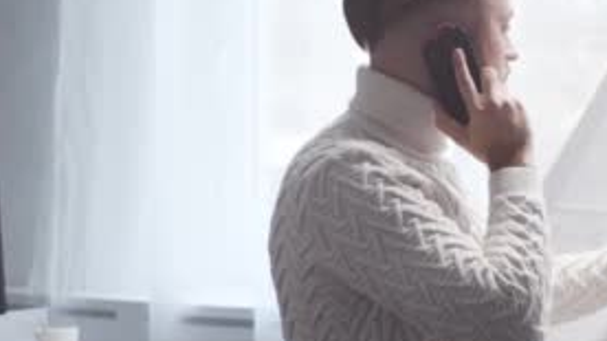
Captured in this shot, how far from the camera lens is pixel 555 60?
3.38m

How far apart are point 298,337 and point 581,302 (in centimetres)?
42

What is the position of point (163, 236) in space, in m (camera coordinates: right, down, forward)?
(-0.29, 0.14, 3.86)

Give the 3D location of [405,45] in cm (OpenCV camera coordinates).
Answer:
(11, -14, 206)

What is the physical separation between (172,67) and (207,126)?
0.53ft

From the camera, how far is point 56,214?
159 inches

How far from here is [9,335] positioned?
3584 mm

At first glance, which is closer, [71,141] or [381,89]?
[381,89]

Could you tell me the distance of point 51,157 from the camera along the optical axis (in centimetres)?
417

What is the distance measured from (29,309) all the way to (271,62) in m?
0.68

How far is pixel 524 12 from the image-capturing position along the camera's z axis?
135 inches

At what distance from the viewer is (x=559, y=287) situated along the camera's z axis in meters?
2.27

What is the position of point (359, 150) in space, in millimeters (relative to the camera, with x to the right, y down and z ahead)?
(59, -21, 1969)

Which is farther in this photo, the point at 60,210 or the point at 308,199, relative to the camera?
the point at 60,210

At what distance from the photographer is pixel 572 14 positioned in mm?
3380

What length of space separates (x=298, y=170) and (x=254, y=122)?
1731 mm

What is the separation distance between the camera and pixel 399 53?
6.76 feet

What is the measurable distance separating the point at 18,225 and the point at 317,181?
2.36 m

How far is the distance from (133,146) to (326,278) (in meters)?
2.00

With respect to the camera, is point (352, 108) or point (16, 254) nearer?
point (352, 108)

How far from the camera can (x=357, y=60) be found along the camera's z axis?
365 cm
